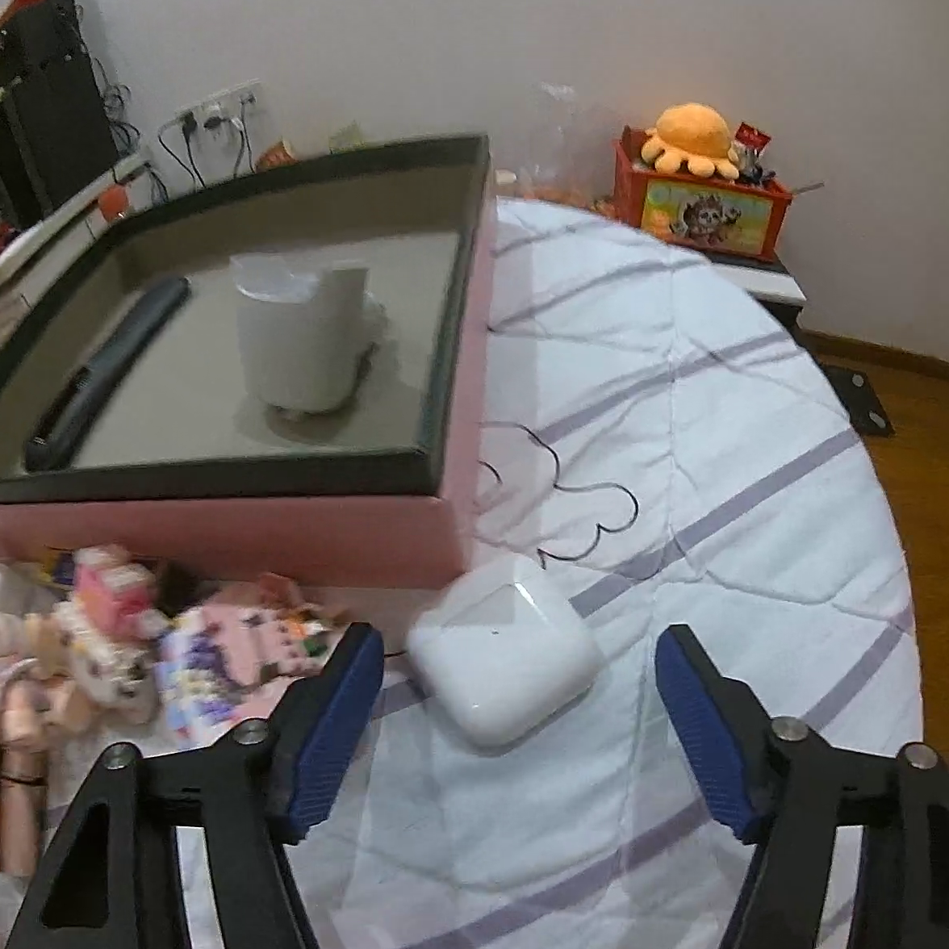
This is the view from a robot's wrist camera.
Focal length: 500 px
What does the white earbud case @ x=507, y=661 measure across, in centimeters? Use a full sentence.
Measured across, the white earbud case @ x=507, y=661 comes to 4.1cm.

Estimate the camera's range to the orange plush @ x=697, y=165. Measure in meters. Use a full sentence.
The estimated depth of the orange plush @ x=697, y=165 from the camera is 0.693m.

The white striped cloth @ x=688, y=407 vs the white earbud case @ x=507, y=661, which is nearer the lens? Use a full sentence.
For the white striped cloth @ x=688, y=407 versus the white earbud case @ x=507, y=661, closer to the camera is the white earbud case.

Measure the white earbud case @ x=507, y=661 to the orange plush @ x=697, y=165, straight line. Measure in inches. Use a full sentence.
The Euclidean distance from the white earbud case @ x=507, y=661 to the orange plush @ x=697, y=165 measures 36.5in.

